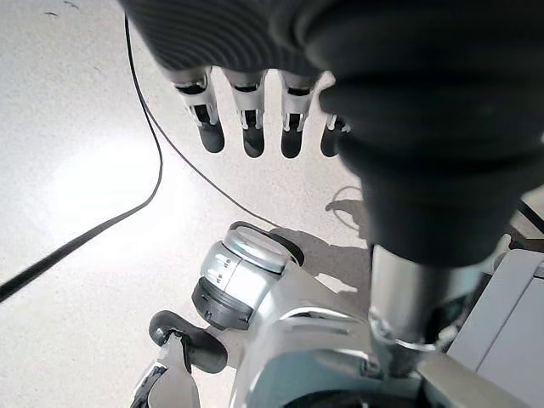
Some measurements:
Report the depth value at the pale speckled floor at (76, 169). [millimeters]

Around 586 millimeters.

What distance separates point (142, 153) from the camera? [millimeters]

Around 592 millimeters.

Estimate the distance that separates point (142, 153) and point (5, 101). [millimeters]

Around 318 millimeters.

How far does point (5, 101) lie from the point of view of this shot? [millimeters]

Around 575 millimeters.

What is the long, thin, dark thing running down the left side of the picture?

a black cable

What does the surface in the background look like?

a pale, speckled surface

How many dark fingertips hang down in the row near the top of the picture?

There are four dark fingertips in the row.

